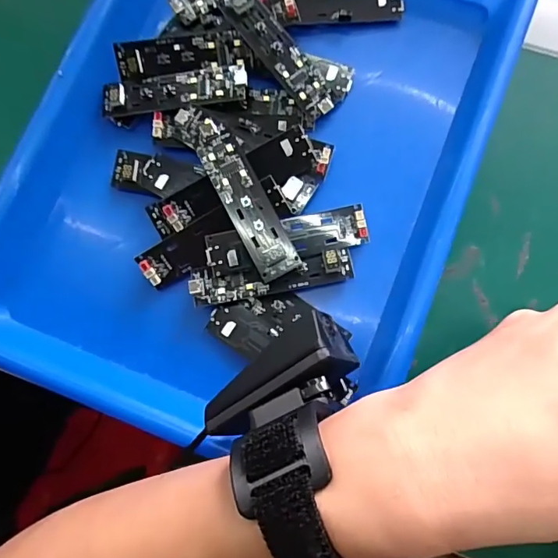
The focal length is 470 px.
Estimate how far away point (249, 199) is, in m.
0.257
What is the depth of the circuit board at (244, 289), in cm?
26.4
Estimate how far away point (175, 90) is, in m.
0.278
